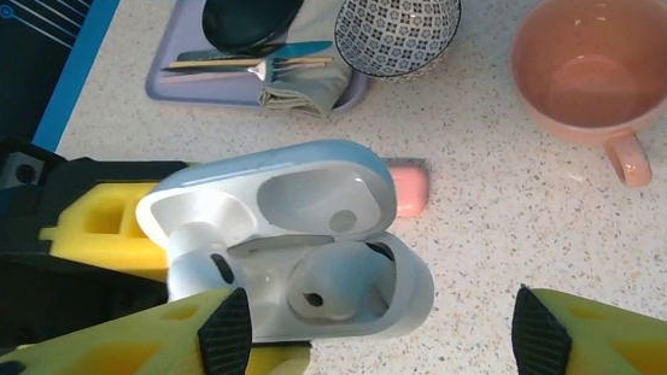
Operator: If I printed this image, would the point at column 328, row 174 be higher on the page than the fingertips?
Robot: Yes.
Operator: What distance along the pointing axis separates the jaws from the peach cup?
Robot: 30.5 centimetres.
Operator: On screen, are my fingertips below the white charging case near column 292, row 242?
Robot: Yes.
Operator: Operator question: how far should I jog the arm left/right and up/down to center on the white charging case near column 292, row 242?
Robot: Left: 2.0 centimetres and up: 0.1 centimetres.
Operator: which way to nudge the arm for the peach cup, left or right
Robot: Right.
